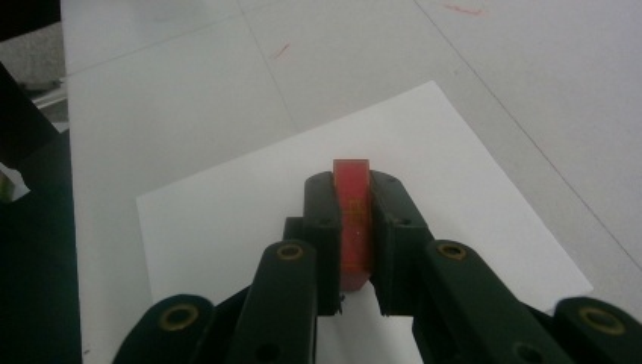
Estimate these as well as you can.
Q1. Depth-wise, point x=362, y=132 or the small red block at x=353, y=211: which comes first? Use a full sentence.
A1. Depth-wise, of point x=362, y=132 and the small red block at x=353, y=211, the nearer is the small red block at x=353, y=211.

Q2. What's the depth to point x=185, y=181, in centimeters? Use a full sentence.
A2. The range from the camera to point x=185, y=181 is 14.9 centimeters.

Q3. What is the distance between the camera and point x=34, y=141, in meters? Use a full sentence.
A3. The camera is separated from point x=34, y=141 by 0.308 meters.

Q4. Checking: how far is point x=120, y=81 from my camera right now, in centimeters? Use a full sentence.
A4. The distance from the camera to point x=120, y=81 is 17.9 centimeters.

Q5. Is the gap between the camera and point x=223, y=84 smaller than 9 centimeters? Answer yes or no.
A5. no

